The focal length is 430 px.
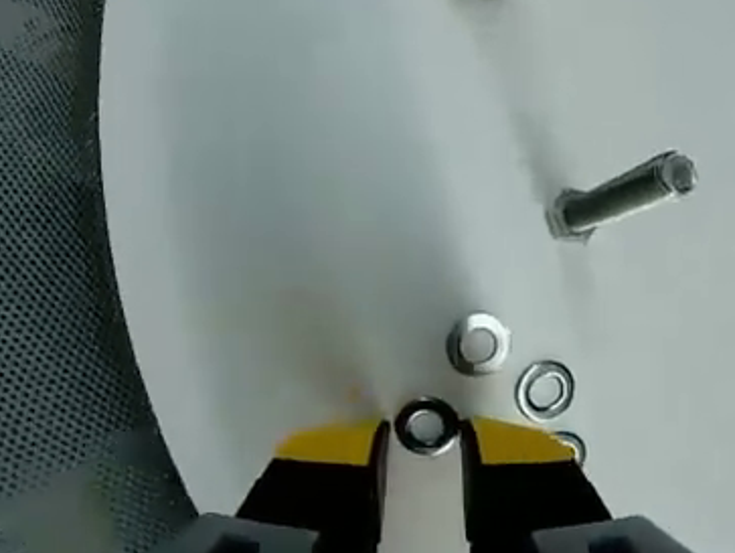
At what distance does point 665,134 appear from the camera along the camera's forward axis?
0.393ft

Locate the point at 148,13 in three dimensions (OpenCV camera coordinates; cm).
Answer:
(-9.8, -10.9, 14.1)

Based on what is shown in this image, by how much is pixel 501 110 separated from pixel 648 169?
0.216ft

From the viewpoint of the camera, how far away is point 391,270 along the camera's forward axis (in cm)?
12.8

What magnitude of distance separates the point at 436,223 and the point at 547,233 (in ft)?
0.116

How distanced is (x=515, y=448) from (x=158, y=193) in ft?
0.446

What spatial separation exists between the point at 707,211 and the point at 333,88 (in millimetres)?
141

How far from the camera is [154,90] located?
13.9 cm

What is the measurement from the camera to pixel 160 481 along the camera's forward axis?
0.466ft

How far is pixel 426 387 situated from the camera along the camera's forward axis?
12.7 centimetres

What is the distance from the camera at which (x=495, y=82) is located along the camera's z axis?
126mm

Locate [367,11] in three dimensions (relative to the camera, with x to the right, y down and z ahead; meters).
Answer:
(-0.002, -0.094, 0.131)

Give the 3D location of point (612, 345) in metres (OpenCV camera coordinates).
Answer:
(0.078, 0.024, 0.121)

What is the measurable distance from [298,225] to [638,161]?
116mm

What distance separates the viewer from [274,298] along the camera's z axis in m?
0.132

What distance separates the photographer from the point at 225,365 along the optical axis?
0.133 metres

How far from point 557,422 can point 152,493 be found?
0.154 m

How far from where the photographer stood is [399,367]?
0.128 metres

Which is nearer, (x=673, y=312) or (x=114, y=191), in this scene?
(x=673, y=312)
